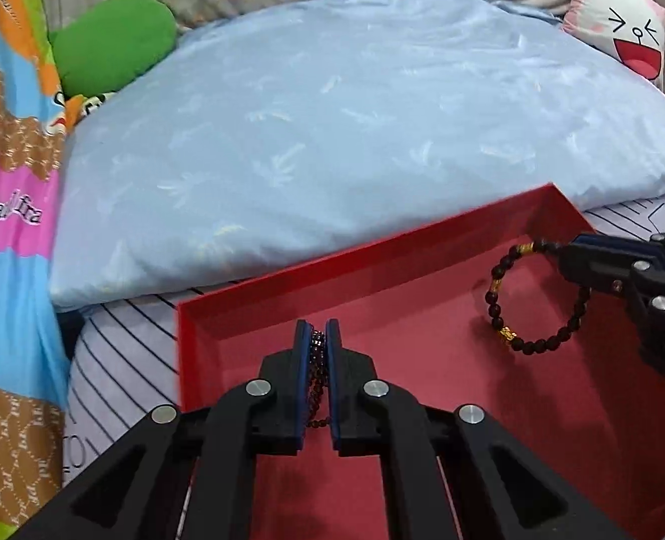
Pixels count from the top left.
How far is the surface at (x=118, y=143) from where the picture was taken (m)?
0.290
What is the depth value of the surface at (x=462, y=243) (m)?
0.174
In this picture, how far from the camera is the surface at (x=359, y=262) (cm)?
16.1
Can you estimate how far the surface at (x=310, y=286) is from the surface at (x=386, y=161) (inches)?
4.2
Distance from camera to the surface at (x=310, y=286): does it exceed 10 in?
nope
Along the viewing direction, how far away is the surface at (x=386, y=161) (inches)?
8.2
